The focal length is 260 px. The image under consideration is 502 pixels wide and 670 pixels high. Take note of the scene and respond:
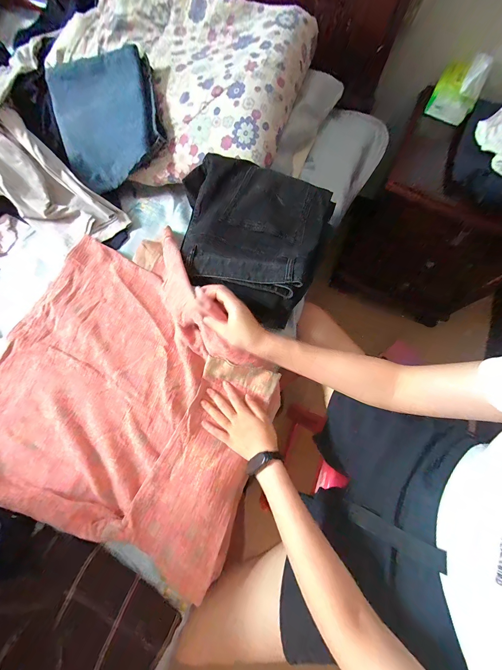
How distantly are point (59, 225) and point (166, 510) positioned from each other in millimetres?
633

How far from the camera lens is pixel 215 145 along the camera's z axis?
514 mm

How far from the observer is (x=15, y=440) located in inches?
17.74

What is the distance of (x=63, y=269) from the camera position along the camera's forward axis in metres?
0.561

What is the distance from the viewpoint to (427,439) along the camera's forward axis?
0.396 metres

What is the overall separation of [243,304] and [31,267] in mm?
514

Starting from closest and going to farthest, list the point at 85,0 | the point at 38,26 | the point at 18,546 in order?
the point at 18,546, the point at 85,0, the point at 38,26

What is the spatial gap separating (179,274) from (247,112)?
1.140 feet

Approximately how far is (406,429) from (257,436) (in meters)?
0.252

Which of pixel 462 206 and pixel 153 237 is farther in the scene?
pixel 462 206

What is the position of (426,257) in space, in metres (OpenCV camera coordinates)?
(0.541, -0.239, 0.791)

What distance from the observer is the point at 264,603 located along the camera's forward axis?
0.405m

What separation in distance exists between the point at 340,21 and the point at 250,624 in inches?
43.07

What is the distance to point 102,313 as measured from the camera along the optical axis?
54.1cm

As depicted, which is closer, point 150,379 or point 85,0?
point 150,379

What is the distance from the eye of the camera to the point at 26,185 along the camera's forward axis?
56.5cm

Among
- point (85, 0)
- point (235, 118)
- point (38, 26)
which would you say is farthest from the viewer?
point (38, 26)

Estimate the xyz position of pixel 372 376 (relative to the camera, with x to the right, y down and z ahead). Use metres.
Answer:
(0.174, 0.060, 0.368)

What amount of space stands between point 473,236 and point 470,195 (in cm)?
11.1

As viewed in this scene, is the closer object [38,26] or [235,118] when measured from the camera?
[235,118]

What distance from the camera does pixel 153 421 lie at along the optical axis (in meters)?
0.467

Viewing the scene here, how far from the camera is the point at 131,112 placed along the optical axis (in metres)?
0.502

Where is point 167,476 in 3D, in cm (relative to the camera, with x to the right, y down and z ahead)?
(-14.3, 24.2, 43.9)
